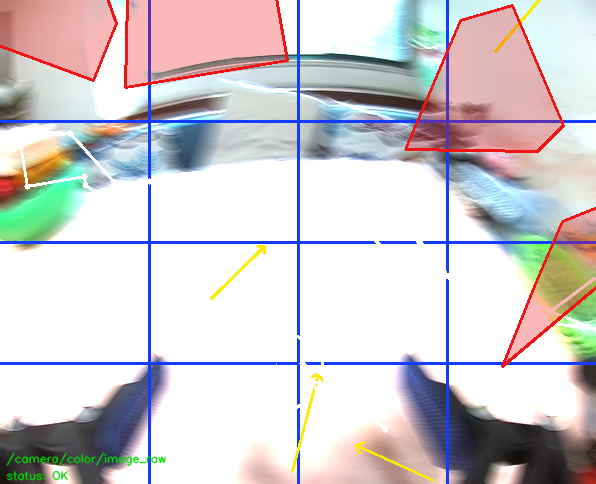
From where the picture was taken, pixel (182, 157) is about 50 inches away.
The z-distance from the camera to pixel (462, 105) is 51 inches.
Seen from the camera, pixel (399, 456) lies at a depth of 6 inches.
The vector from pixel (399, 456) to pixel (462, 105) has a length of 68 inches.
